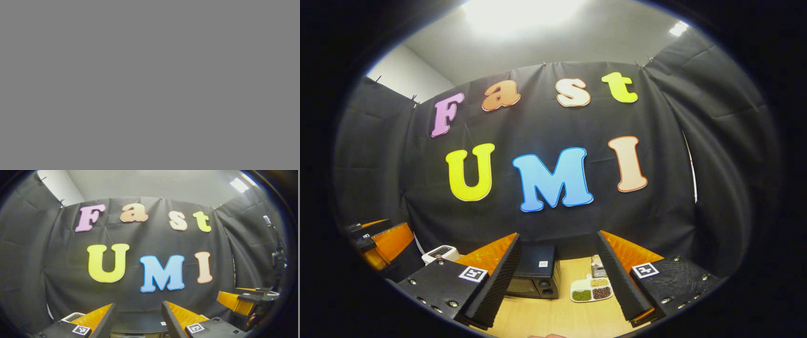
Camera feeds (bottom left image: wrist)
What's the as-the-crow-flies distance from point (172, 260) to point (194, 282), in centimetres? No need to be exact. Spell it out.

thirty-one centimetres

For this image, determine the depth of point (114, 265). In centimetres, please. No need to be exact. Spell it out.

seventy-five centimetres

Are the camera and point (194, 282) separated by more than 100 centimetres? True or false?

false

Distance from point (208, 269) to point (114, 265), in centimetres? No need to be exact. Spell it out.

eighty-seven centimetres

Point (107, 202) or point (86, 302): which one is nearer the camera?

point (86, 302)

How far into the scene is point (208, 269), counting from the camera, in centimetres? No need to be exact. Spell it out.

eighty-four centimetres

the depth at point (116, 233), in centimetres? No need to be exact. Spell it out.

eighty-three centimetres

